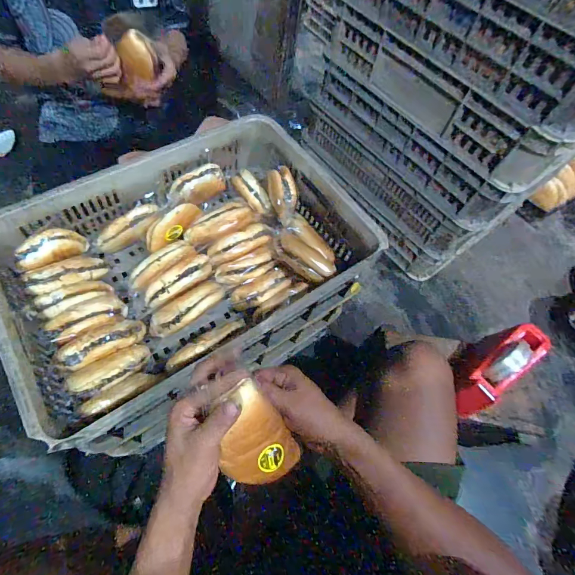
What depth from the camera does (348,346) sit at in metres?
0.778

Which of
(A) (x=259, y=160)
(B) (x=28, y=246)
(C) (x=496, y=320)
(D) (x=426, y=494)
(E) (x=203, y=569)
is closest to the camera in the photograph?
(E) (x=203, y=569)

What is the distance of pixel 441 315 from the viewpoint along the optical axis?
109.2 centimetres

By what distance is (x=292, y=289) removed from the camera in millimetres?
661

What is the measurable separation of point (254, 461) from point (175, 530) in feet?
0.310

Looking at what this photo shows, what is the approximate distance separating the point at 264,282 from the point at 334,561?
15.88 inches

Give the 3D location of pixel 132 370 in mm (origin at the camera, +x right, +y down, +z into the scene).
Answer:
(-248, 128, 551)

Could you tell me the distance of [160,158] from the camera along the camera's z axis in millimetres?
699

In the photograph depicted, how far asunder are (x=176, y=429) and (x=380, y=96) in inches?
33.81

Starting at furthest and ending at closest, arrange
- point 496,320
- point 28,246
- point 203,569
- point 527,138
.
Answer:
point 496,320, point 527,138, point 28,246, point 203,569

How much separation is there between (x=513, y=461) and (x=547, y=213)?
79.8cm

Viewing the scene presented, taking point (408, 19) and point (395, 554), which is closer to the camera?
point (395, 554)

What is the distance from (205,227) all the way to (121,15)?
1.679 ft

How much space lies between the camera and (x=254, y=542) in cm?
39.8

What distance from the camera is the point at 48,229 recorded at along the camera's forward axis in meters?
0.615

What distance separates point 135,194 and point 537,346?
82.4cm

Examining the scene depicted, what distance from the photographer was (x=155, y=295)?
2.084ft

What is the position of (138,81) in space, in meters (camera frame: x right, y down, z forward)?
(-0.285, -0.393, 0.637)

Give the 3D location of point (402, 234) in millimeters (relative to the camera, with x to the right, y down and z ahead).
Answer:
(318, -154, 1045)

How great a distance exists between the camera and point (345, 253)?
759mm

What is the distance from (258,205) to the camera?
755 millimetres

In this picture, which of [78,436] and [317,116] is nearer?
[78,436]

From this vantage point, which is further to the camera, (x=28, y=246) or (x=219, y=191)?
(x=219, y=191)
